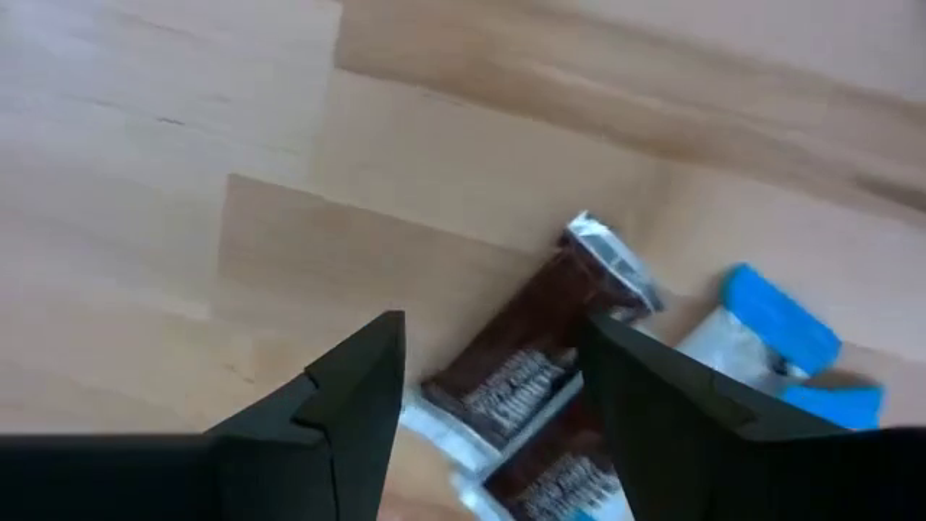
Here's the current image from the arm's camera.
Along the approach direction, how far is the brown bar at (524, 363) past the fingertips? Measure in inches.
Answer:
The brown bar at (524, 363) is 0.2 inches ahead.
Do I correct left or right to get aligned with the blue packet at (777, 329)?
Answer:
The answer is right.
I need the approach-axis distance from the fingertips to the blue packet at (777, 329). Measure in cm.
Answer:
The blue packet at (777, 329): 0.7 centimeters.
